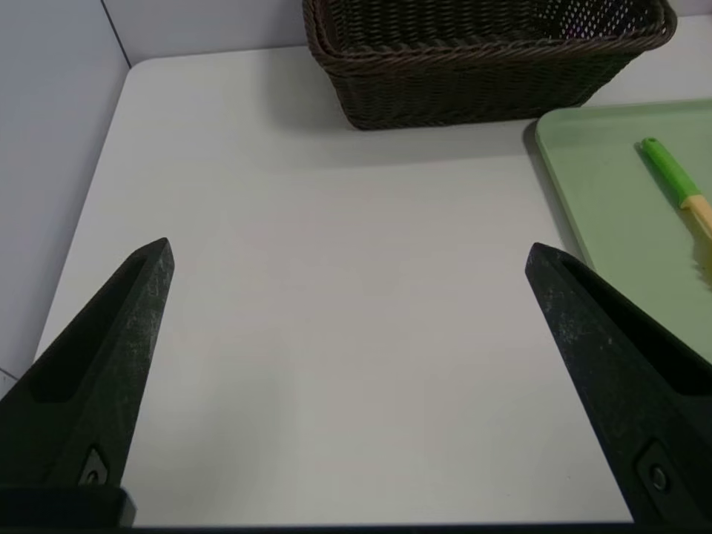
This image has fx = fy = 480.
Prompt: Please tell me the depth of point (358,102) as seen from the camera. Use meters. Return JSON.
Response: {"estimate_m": 0.438}

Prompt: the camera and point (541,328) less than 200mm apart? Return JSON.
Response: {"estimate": false}

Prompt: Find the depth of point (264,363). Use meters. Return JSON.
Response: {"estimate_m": 0.339}

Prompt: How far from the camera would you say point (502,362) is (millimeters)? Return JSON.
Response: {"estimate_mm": 340}

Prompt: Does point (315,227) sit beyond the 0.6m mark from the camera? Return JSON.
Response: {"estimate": false}

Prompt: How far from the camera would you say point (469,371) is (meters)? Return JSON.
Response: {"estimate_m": 0.336}

